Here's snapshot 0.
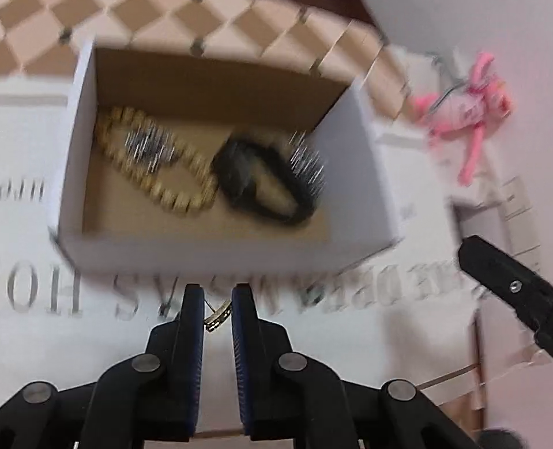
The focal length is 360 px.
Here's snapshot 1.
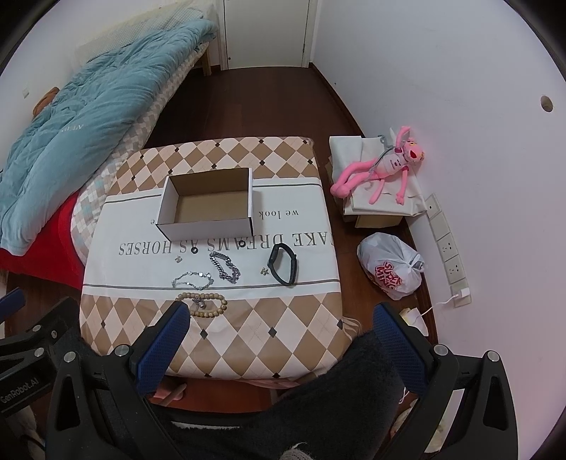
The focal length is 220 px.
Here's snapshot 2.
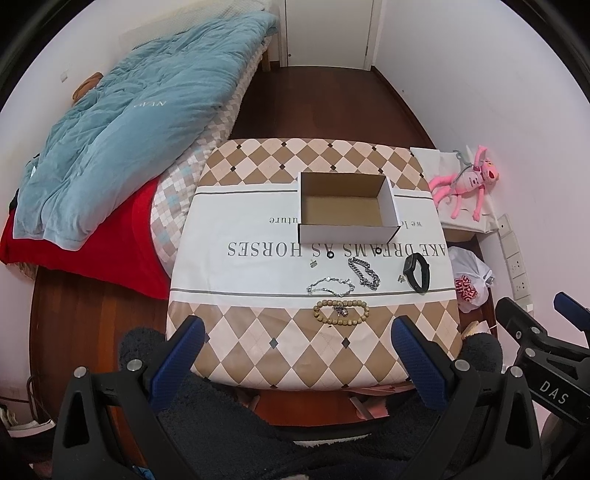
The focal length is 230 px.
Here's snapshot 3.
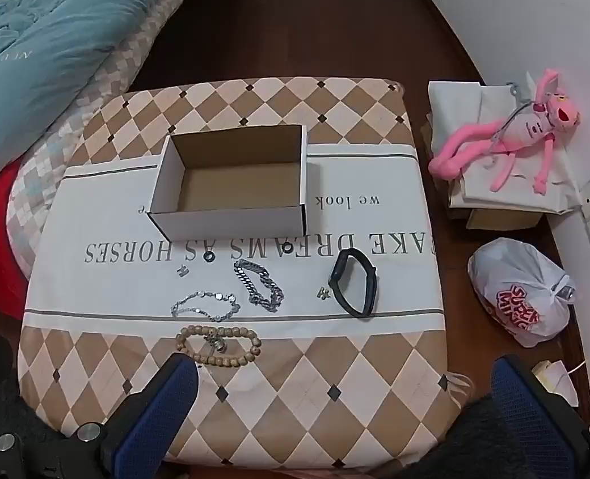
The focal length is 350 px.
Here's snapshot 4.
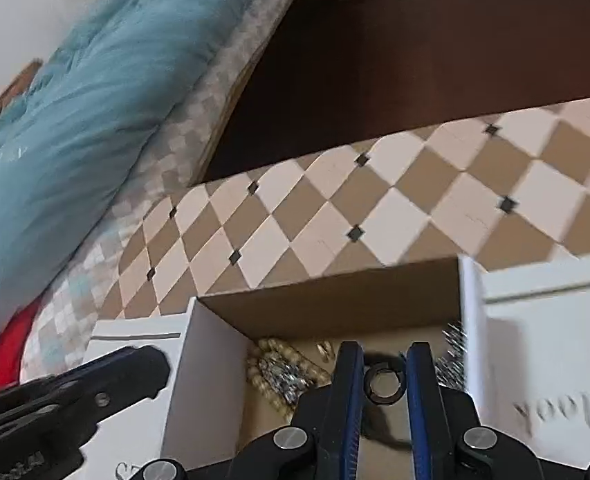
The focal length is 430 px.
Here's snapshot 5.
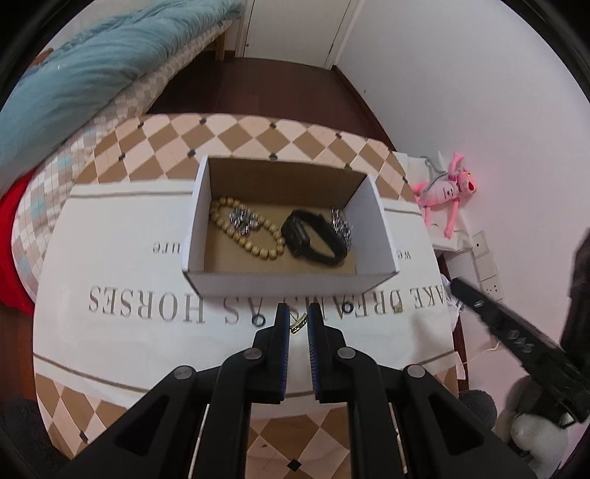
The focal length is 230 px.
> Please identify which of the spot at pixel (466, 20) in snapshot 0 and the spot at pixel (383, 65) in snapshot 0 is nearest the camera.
spot at pixel (383, 65) in snapshot 0
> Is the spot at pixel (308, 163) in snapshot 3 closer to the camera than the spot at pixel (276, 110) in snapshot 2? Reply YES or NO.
YES.
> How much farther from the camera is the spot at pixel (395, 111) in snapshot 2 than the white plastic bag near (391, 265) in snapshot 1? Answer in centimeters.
67.5
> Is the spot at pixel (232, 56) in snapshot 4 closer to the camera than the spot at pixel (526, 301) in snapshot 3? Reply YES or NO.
NO.
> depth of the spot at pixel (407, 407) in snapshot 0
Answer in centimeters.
6.7
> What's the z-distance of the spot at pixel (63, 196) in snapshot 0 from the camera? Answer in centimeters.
13.5
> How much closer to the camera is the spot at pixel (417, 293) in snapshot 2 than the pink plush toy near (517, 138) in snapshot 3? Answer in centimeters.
34.9
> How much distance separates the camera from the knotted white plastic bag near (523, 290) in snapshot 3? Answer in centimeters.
64.4
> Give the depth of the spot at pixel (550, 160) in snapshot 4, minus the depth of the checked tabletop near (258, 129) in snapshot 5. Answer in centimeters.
-5.1
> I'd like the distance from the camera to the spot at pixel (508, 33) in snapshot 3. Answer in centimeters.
84.4
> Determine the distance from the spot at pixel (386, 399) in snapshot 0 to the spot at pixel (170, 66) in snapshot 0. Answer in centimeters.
20.4
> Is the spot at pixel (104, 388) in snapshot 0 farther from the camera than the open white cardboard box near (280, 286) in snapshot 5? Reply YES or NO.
NO.
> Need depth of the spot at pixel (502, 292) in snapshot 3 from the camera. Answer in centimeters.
67.9
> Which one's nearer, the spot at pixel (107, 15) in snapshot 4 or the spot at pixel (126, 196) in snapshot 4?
spot at pixel (126, 196) in snapshot 4
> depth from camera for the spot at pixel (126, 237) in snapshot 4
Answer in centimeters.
54.0
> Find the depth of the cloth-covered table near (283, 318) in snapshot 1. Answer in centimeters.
36.3
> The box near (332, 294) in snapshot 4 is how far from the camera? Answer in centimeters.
24.6
